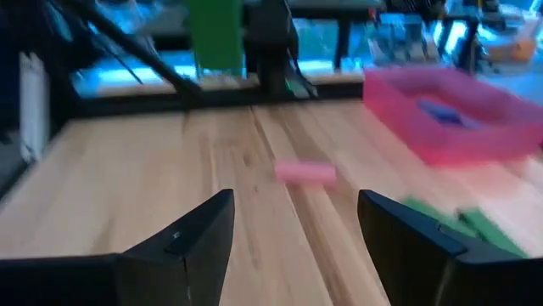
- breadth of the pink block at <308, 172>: 1.1 inches
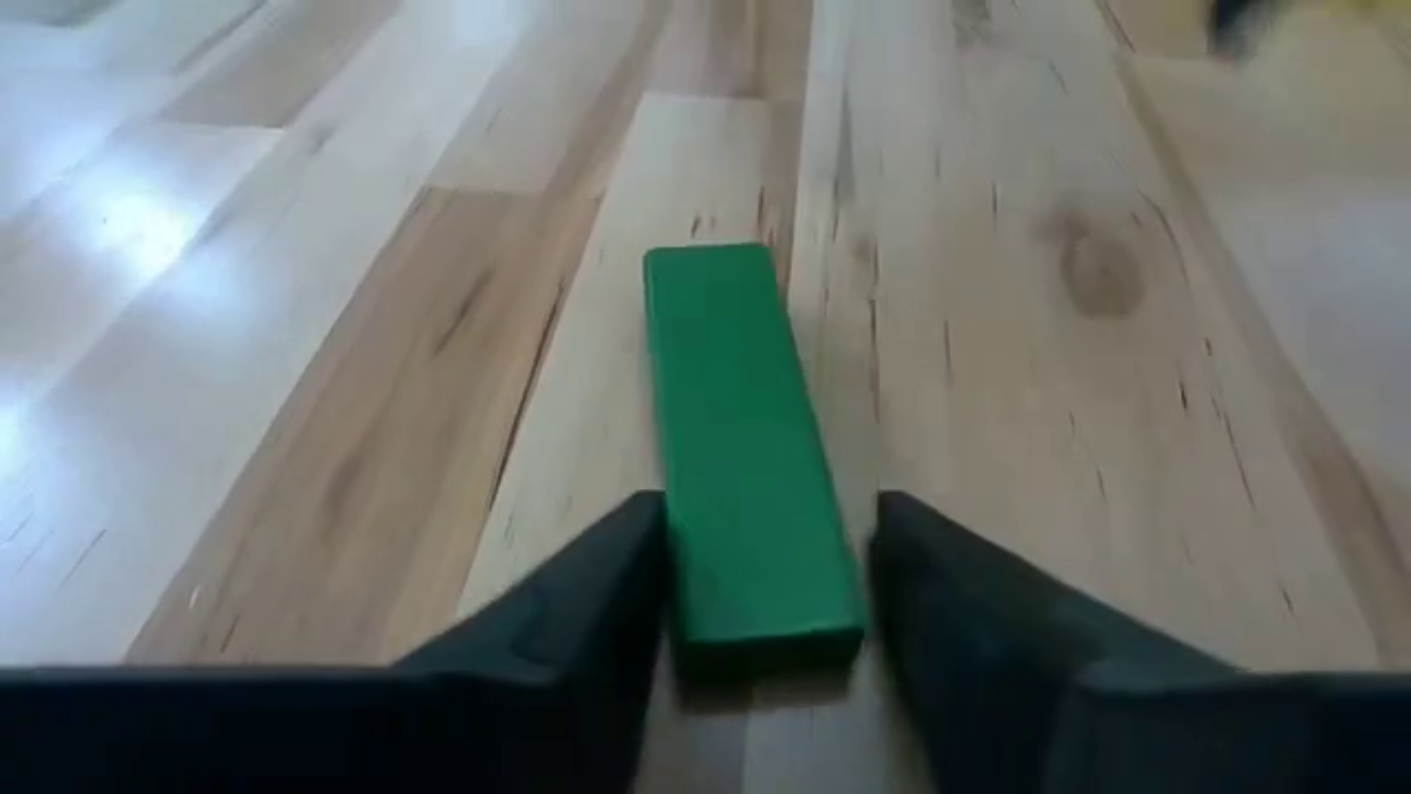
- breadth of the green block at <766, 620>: 0.9 inches
